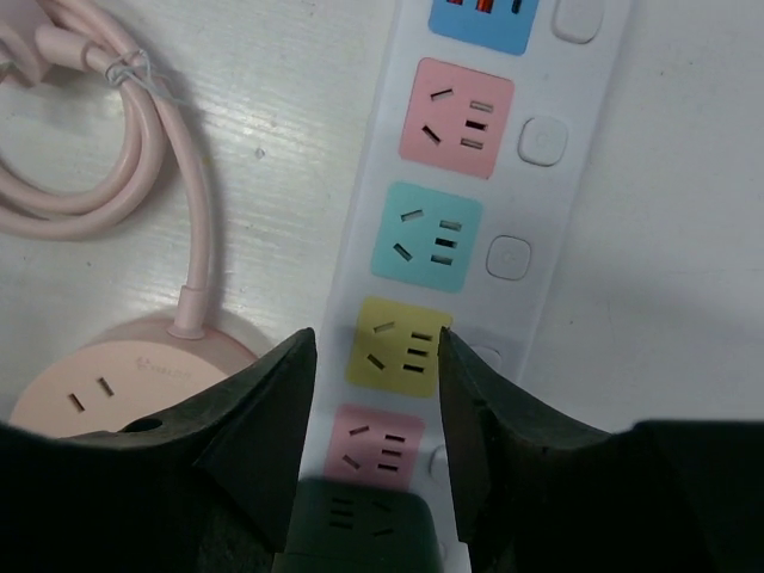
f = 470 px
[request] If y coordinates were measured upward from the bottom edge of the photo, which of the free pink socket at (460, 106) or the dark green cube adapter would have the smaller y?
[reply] The dark green cube adapter.
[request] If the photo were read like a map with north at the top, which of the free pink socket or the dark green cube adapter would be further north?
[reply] The free pink socket.
